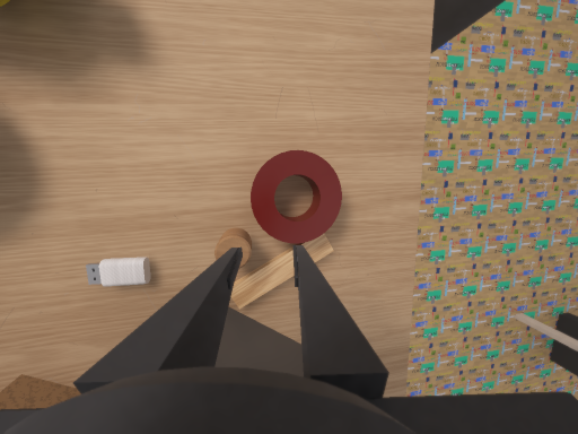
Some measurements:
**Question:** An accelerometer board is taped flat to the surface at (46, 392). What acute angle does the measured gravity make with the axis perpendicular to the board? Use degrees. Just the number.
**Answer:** 90

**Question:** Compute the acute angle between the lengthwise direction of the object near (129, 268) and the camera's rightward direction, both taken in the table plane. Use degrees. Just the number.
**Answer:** 1

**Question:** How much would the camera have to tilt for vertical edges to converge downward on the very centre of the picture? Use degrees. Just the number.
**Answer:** 13

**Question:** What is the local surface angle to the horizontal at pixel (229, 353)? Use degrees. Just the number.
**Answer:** 90

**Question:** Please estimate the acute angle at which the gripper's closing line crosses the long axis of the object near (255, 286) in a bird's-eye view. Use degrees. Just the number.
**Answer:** 28

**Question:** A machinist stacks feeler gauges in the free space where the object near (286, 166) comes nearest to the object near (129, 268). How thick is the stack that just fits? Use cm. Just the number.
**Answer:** 8

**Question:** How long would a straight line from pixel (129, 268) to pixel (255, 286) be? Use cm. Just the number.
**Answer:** 9

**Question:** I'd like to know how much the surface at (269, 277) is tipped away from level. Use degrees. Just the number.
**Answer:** 0

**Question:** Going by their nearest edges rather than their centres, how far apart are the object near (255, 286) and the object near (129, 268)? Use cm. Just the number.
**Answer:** 5

